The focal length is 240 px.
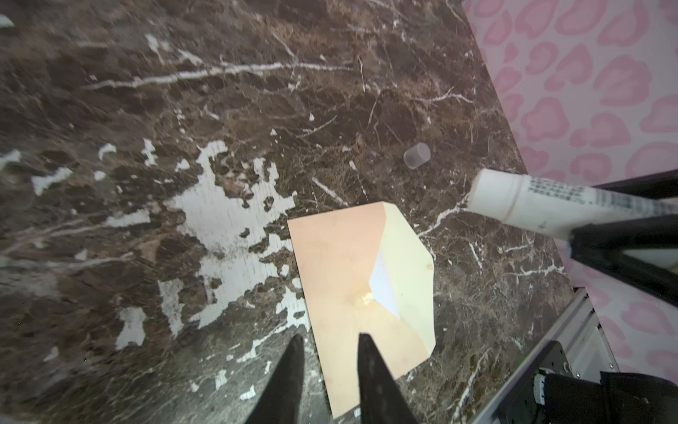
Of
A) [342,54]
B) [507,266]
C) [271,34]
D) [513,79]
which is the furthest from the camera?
[513,79]

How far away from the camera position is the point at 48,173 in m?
0.152

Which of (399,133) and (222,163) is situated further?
(399,133)

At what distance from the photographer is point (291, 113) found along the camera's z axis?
0.255 metres

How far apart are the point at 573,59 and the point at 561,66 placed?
1.8 cm

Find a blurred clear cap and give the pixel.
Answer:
(417,155)

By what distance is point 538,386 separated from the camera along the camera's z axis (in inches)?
12.53

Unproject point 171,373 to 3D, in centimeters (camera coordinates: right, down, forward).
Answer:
(-10.5, 10.0, 15.6)

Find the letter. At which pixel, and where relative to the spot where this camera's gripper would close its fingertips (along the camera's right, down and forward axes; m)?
[384, 287], offset (0.059, 0.025, 0.161)

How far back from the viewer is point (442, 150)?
377 millimetres

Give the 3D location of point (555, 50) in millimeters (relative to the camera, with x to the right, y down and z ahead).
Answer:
(479, -319, 502)

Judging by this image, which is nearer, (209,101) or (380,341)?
(209,101)

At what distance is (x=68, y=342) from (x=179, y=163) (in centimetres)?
12.4

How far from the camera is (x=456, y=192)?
0.367m

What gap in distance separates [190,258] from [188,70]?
0.157m

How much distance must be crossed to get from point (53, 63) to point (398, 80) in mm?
372

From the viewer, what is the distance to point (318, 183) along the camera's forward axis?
0.818 feet

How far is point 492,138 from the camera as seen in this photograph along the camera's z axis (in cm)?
47.6

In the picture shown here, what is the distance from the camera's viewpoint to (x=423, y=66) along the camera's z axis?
1.366 ft
